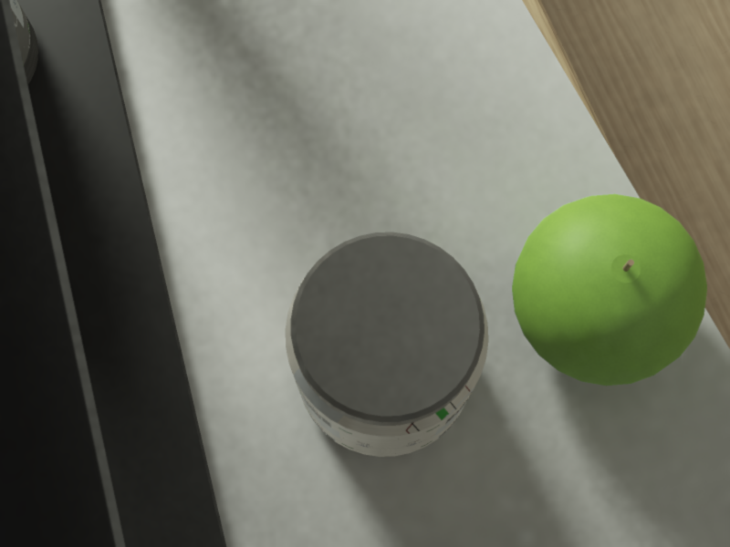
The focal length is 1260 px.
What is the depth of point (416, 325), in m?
0.469
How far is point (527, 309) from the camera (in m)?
0.527
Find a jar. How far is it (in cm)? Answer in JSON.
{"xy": [386, 343], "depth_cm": 46.8}
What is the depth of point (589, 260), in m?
0.509
